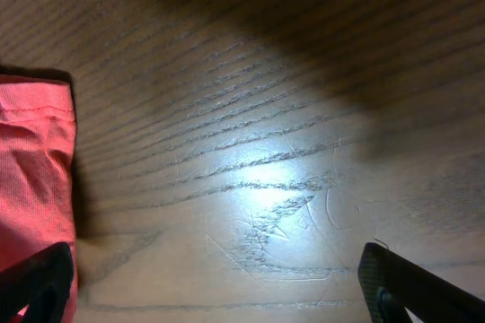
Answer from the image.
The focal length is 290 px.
vertical aim offset for the red fabric @ column 3, row 121, gripper frame (centimetres; use signs: + is up)	+3.1
the red fabric @ column 3, row 121 offset left or right of the jaws (centimetres; use signs: + is right)	-10.0
the red fabric @ column 3, row 121 offset from fingertips along pointing direction (centimetres)	5.9
